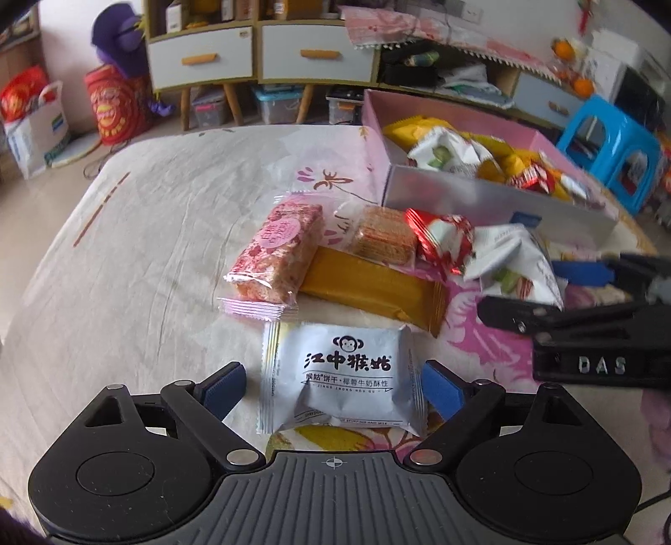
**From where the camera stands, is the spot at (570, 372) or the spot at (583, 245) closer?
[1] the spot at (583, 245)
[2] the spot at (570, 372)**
[2]

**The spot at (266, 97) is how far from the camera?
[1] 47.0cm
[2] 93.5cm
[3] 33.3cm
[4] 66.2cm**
[2]

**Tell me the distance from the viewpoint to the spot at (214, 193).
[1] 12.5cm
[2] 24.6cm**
[2]

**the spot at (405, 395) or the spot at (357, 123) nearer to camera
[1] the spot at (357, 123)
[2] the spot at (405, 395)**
[2]

